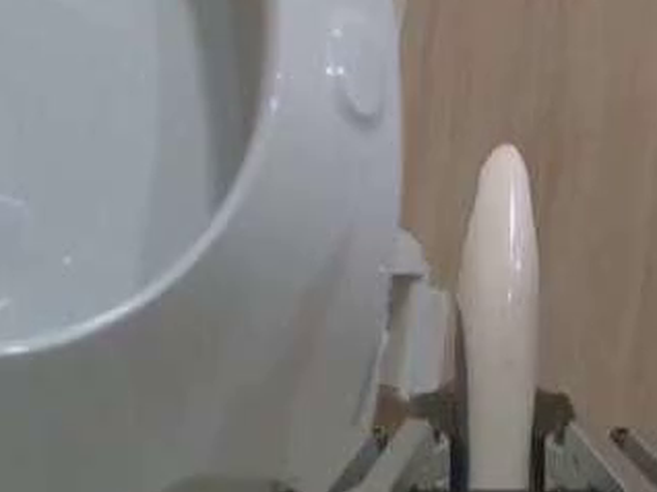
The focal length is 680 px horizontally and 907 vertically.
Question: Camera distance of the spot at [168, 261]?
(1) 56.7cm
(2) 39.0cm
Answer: 2

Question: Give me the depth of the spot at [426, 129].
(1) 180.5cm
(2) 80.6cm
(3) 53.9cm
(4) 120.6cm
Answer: 2

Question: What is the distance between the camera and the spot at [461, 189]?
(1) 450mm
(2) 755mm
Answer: 2

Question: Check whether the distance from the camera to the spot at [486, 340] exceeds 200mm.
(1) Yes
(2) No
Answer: 2

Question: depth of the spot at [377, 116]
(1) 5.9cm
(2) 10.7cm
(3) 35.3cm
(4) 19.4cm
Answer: 3

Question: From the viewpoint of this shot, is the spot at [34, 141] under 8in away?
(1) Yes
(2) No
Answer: 2

